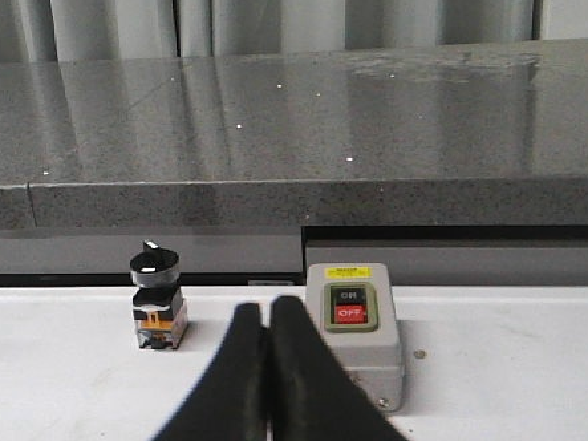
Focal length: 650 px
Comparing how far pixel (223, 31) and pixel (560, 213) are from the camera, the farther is pixel (223, 31).
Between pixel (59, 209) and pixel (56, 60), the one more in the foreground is pixel (59, 209).
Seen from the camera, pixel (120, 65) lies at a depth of 105.1cm.
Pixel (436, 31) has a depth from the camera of 109.1cm.
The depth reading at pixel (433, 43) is 109.9cm.
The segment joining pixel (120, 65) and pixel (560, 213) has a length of 77.6cm.
